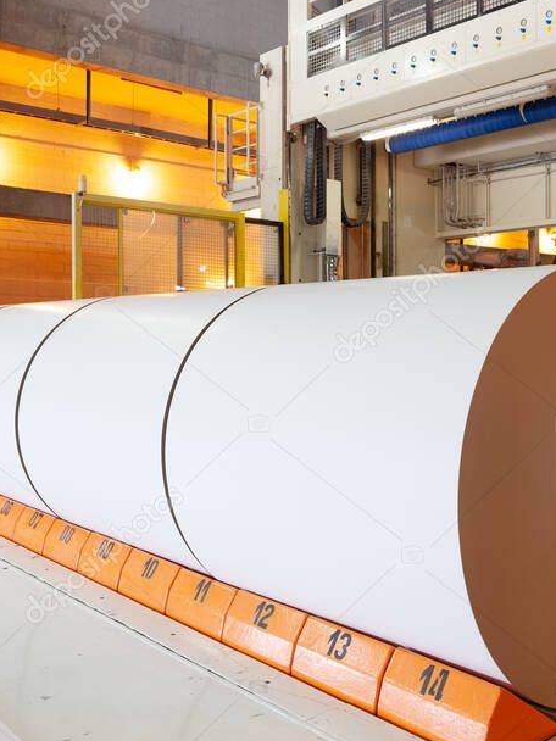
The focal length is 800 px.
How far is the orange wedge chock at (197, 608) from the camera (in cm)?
293.9
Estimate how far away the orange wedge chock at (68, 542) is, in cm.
374.4
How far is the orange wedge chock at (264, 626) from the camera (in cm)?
266.0
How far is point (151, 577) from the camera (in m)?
3.201
